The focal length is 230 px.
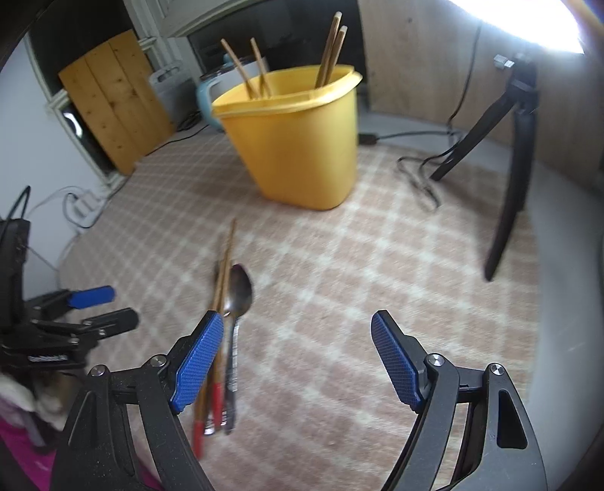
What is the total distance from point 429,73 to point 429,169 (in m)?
0.209

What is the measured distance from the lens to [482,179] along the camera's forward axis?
24.0 centimetres

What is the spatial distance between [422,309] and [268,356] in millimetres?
142

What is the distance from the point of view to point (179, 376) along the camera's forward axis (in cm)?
6.4

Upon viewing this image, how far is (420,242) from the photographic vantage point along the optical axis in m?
0.216

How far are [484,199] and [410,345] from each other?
0.866 feet

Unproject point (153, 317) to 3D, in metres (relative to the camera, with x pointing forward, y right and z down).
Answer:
(0.241, -0.180, 0.081)

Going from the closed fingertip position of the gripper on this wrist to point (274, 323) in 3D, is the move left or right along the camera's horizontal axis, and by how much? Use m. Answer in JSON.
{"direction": "left", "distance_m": 0.023}

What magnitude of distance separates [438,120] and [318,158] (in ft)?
1.072

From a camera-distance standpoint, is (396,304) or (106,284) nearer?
(396,304)

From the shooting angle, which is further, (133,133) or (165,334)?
(133,133)

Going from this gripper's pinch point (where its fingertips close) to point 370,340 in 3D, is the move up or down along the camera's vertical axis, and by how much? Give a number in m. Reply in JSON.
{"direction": "down", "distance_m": 0.038}

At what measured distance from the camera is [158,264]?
0.288 m

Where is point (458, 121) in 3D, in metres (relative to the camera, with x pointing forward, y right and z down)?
(0.309, 0.300, -0.244)

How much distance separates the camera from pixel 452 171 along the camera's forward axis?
259mm

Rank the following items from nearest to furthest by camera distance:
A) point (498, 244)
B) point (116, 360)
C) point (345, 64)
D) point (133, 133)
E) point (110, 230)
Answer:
point (498, 244)
point (116, 360)
point (110, 230)
point (345, 64)
point (133, 133)

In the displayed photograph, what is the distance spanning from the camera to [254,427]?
154 millimetres

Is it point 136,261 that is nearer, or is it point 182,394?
point 182,394

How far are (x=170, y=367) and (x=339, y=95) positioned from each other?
8.04 inches

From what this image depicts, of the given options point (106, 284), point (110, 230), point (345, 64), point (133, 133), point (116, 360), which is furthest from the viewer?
point (133, 133)

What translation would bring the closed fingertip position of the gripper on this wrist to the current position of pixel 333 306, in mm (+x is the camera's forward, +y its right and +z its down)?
(73, 30, 13)

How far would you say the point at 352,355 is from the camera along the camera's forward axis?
174 millimetres

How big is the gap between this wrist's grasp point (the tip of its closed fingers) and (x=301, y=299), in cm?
8.5

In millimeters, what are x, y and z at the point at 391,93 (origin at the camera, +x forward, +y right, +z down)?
(345, 179, -302)

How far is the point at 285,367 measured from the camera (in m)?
0.181

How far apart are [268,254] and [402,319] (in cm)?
15.3

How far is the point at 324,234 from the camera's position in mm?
249
